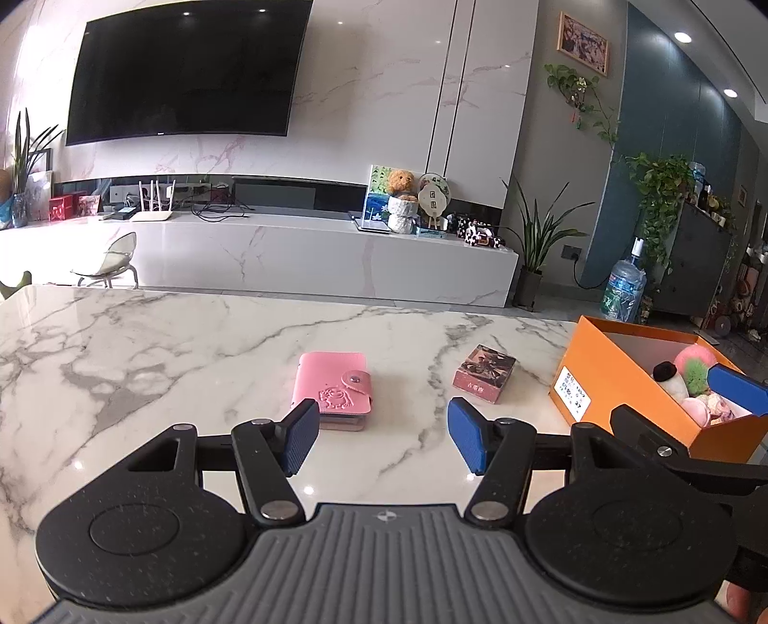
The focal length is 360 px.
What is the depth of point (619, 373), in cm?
30.1
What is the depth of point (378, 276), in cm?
160.8
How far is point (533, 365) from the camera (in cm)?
49.2
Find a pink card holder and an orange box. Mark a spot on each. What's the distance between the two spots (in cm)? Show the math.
Pink card holder: at (337, 380), depth ≈ 35.3 cm
Orange box: at (612, 358), depth ≈ 31.5 cm
Difference across the image ≈ 28.2 cm
Depth difference = 35.3 - 31.5 = 3.8 cm
Distance = sqrt(difference across the image^2 + depth difference^2) = sqrt(28.2^2 + 3.8^2) = 28.5 cm
